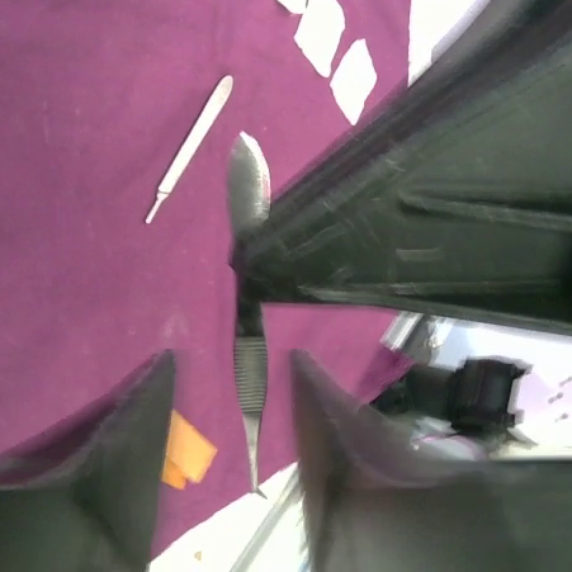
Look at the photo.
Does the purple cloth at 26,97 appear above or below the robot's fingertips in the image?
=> The purple cloth at 26,97 appears above the robot's fingertips in the image.
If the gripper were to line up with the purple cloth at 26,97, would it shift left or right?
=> The answer is left.
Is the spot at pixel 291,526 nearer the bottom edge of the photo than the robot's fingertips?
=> Yes.
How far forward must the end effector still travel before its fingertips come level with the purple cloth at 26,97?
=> 13.3 centimeters forward.
